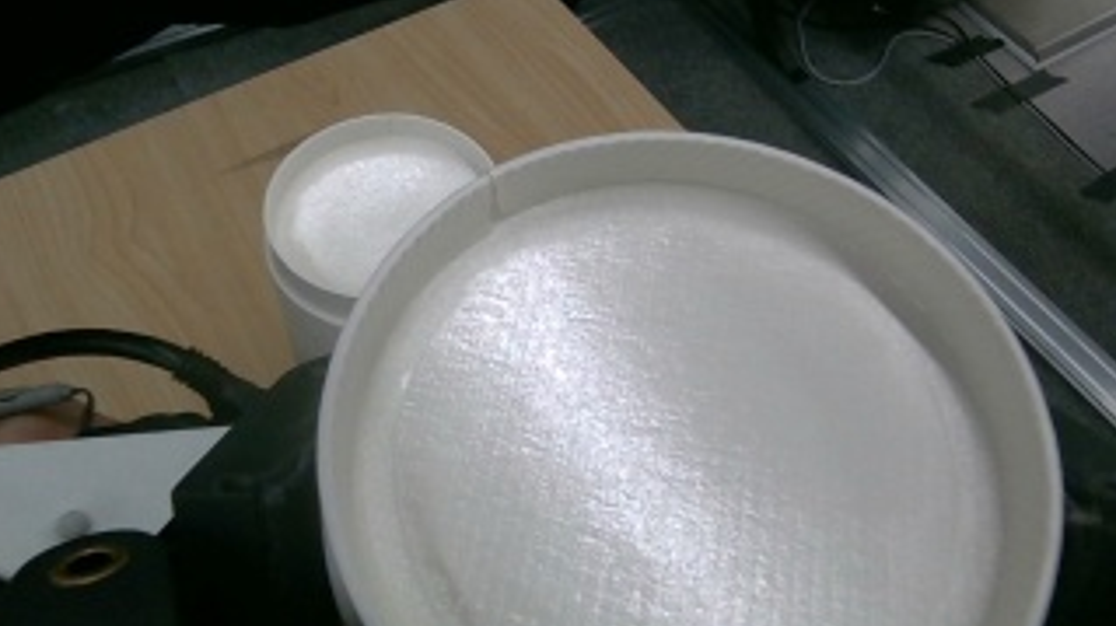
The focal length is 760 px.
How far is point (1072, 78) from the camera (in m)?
1.536
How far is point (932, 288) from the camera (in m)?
0.085
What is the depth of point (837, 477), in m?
0.080
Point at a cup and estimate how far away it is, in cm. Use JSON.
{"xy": [365, 176], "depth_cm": 20.6}
